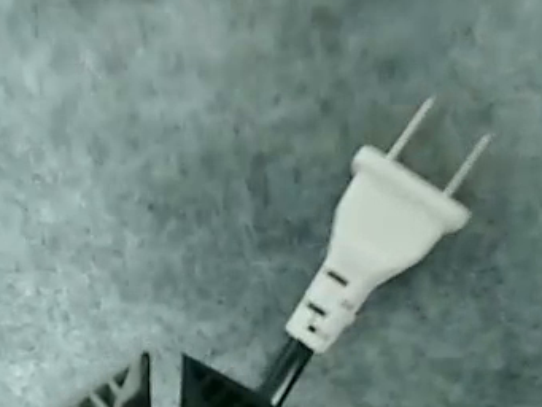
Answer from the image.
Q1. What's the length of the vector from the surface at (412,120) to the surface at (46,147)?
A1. 0.077 meters

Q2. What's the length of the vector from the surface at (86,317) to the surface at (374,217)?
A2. 0.065 meters

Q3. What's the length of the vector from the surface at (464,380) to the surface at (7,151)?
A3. 0.108 meters

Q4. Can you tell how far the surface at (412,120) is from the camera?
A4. 0.151 meters

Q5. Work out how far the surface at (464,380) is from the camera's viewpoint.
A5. 0.148 meters

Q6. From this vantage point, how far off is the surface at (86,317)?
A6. 0.151 meters

